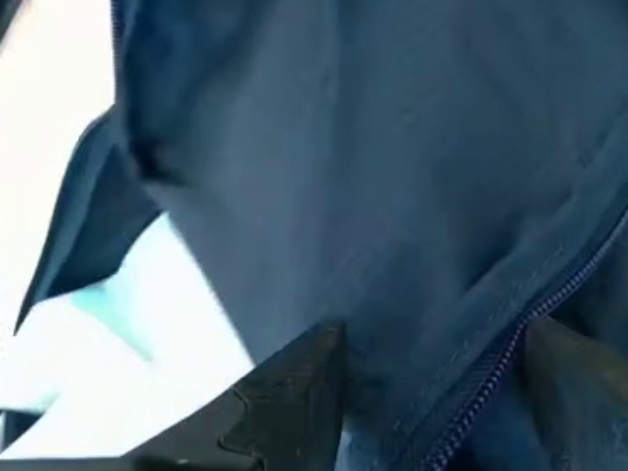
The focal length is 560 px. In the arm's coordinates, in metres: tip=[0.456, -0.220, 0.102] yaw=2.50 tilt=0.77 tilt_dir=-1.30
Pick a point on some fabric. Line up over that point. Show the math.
Fabric: pixel (410, 104)
Spot straight below the gripper: (604, 321)
Gap right in the image ≈ -0.045 m
Gap up in the image ≈ 0.071 m
Image right, in the arm's axes = (cos(yaw), sin(yaw)) = (cos(2.50), sin(2.50)) = (-0.801, 0.598)
Image up, in the arm's axes = (-sin(yaw), cos(yaw)) = (-0.598, -0.801)
Move = gap right · image right + gap up · image up = -0.045 · (-0.801, 0.598) + 0.071 · (-0.598, -0.801) = (-0.006, -0.084) m
New position = tip + move = (0.456, -0.220) + (-0.006, -0.084) = (0.450, -0.304) m
Length of the move = √((-0.006)² + (-0.084)²) = 0.084 m
Lined up before moving (within 0.02 m)? 0.084 ≥ 0.02, so no
